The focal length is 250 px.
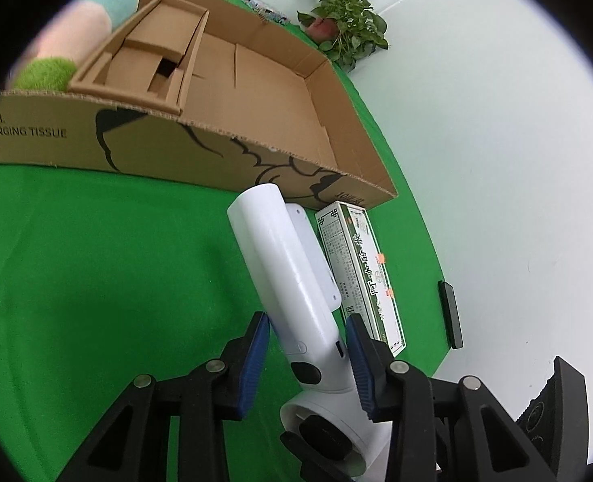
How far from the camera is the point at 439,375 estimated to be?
0.555 metres

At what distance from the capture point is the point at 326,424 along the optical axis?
0.287 ft

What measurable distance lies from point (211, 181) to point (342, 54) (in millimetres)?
935

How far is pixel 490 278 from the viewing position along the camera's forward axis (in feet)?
1.610

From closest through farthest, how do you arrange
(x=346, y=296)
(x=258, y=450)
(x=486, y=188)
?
(x=258, y=450) → (x=346, y=296) → (x=486, y=188)

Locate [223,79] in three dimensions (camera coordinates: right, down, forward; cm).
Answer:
(-9.7, -21.0, 26.4)

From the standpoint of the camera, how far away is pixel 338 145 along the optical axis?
35.7 centimetres

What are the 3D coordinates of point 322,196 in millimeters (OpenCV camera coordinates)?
(26, -45, 250)

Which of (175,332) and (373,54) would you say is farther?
(373,54)

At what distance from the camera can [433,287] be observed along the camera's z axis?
479mm

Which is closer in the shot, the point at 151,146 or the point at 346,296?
the point at 151,146

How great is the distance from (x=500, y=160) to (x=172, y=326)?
2.495 ft

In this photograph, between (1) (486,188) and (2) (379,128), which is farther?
(2) (379,128)

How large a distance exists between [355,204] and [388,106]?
679 mm

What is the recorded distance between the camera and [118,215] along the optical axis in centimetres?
13.5

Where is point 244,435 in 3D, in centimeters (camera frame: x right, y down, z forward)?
(-3.7, 13.0, 12.7)

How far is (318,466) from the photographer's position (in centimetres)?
8.0

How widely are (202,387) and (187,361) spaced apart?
0.082m

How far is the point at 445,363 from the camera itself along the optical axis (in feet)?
1.801

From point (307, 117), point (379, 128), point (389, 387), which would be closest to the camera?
point (389, 387)

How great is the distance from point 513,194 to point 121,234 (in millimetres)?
751

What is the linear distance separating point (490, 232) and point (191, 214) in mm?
665

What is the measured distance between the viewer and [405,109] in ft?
2.275
